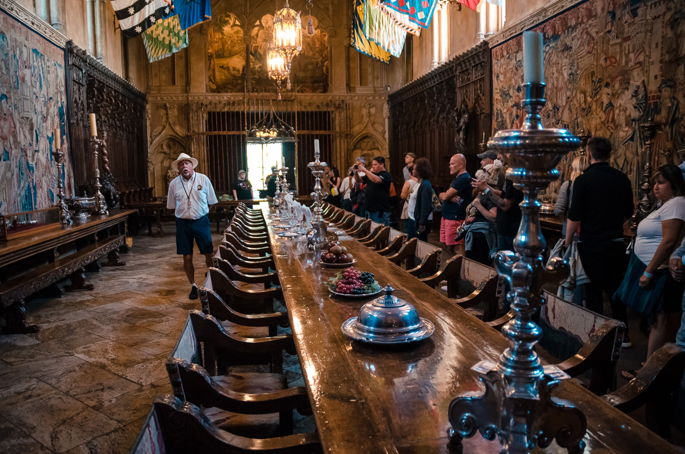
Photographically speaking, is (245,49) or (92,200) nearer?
(92,200)

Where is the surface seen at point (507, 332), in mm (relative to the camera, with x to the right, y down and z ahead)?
(372, 236, 1164)

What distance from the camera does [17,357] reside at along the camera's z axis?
14.5 feet

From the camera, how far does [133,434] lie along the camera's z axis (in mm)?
3078

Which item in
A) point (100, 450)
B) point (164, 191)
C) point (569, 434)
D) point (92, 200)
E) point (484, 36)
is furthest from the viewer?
point (164, 191)

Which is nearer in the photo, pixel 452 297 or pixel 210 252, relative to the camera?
pixel 452 297

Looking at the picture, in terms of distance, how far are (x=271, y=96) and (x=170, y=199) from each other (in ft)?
37.0

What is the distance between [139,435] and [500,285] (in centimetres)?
232

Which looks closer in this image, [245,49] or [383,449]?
[383,449]

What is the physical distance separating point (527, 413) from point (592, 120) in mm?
7229

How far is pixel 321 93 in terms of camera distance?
17.1 m

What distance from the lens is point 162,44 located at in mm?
12398

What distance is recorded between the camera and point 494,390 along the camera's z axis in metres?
1.24

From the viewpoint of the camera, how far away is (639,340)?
4.56 meters

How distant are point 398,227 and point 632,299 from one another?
32.1ft

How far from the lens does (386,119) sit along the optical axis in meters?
17.3

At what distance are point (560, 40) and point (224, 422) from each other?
8034 mm

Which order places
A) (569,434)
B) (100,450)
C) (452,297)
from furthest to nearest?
(452,297) > (100,450) > (569,434)

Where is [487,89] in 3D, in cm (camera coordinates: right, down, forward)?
(290, -276, 1038)

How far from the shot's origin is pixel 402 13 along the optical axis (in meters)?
9.12

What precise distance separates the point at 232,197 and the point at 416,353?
13514mm

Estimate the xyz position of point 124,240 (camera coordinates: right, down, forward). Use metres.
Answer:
(-4.11, 0.26, 9.73)

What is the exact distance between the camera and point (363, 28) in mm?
12930
